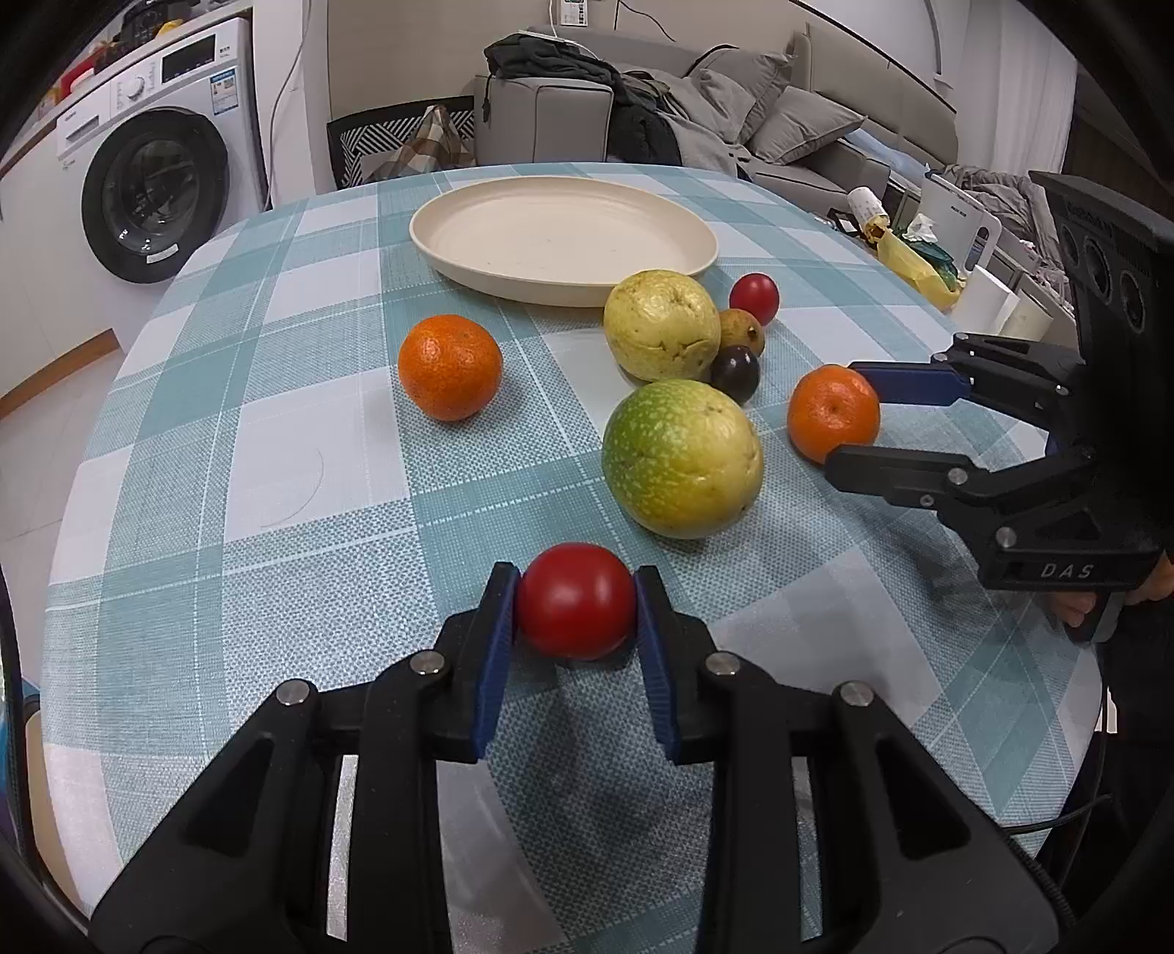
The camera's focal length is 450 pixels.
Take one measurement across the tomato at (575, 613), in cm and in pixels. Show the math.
Real size ≈ 3.0 cm
Endpoints: (575, 542), (575, 660)
Apparent size = 660 − 542 = 118 px
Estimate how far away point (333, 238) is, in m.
0.29
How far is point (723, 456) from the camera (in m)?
0.12
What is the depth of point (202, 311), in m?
0.22
